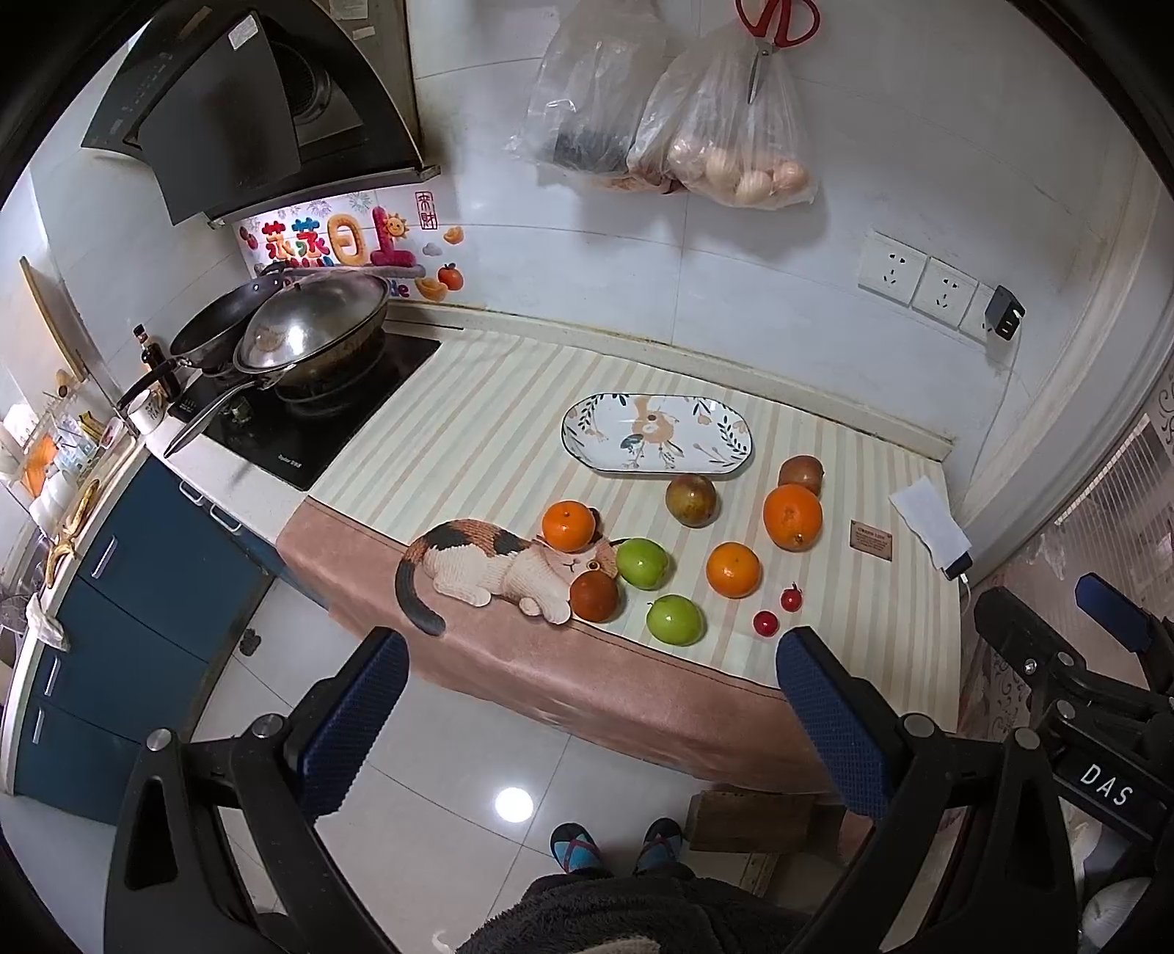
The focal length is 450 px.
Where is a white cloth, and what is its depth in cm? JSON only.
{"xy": [927, 514], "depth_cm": 55.7}
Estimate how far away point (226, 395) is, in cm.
54.5
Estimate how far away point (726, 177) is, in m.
0.41
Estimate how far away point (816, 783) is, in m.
0.40
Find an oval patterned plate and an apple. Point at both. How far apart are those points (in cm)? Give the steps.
Oval patterned plate: pixel (609, 432), depth ~ 66.1 cm
Apple: pixel (642, 561), depth ~ 48.8 cm
Gap in the image plane ~ 16.9 cm
Depth gap = 66.1 - 48.8 = 17.3 cm
Distance = sqrt(gap in the image plane**2 + depth gap**2) = sqrt(16.9**2 + 17.3**2) = 24.2 cm
